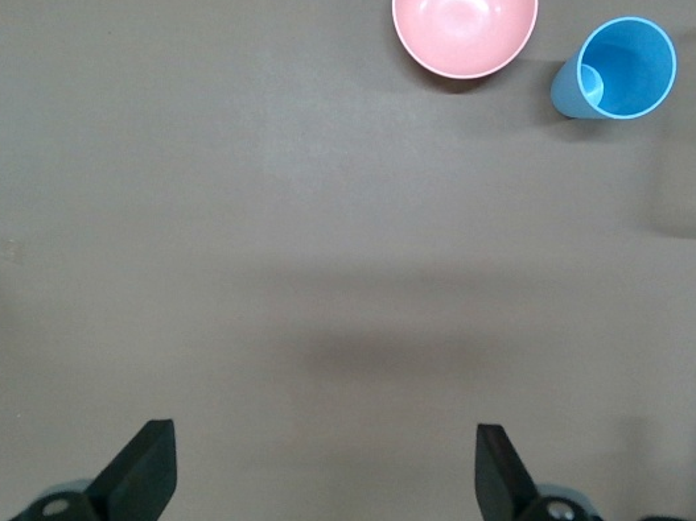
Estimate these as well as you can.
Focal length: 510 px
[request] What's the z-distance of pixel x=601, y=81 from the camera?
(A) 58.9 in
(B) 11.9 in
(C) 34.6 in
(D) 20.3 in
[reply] (D) 20.3 in
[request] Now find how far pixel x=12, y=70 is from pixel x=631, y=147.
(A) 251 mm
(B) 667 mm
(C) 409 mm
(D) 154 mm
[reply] (B) 667 mm
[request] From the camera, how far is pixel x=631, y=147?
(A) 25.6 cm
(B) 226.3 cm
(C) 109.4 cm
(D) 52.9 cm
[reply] (D) 52.9 cm
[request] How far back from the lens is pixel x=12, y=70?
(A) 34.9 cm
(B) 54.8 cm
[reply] (B) 54.8 cm
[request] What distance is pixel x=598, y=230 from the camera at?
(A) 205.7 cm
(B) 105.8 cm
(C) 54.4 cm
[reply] (C) 54.4 cm
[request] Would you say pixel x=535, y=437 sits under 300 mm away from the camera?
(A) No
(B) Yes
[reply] (A) No
